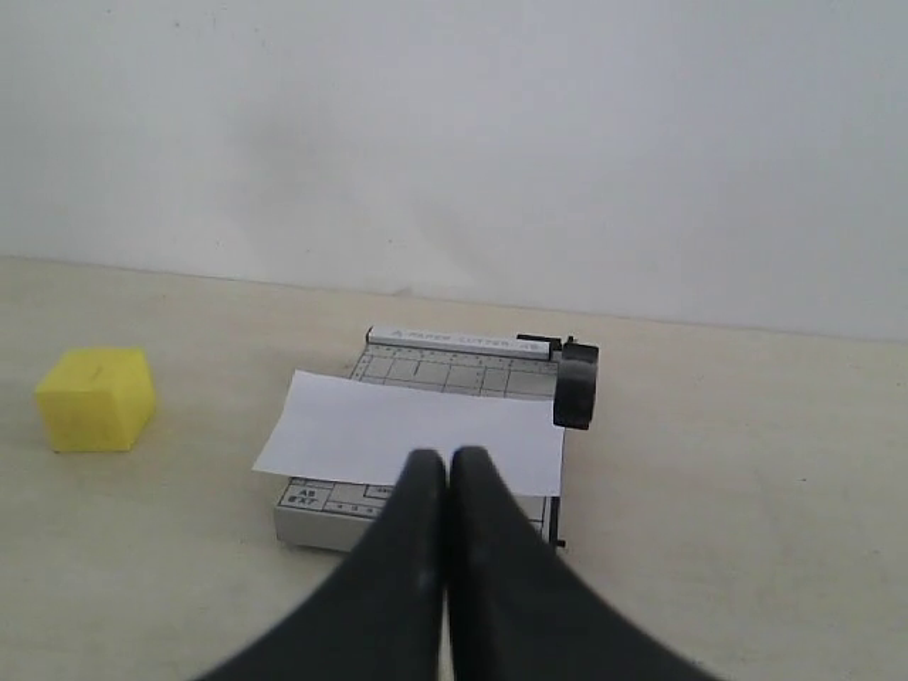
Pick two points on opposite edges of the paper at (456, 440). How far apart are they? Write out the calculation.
True size ≈ 20.9 cm
Opposite edges: (279, 422), (561, 452)
Apparent size = √((561 − 279)² + (452 − 422)²) = 284 px
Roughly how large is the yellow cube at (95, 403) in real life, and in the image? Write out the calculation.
True size ≈ 8.2 cm
Opposite edges: (94, 348), (97, 450)
Apparent size = √((97 − 94)² + (450 − 348)²) = 102 px
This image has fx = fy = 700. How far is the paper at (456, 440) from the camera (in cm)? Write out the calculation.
Distance from the camera = focal length × true size / apparent size = 700 × 20.9 / 284 = 51.5 cm
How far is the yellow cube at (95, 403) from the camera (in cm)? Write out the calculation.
Distance from the camera = focal length × true size / apparent size = 700 × 8.2 / 102 = 56.3 cm
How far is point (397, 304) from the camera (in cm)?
76.7
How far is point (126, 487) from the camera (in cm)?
52.8
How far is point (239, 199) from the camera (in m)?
0.763
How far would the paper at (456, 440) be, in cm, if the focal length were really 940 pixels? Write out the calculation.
Distance from the camera = focal length × true size / apparent size = 940 × 20.9 / 284 = 69.2 cm
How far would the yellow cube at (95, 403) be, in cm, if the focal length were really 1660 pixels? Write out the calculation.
Distance from the camera = focal length × true size / apparent size = 1660 × 8.2 / 102 = 133.5 cm
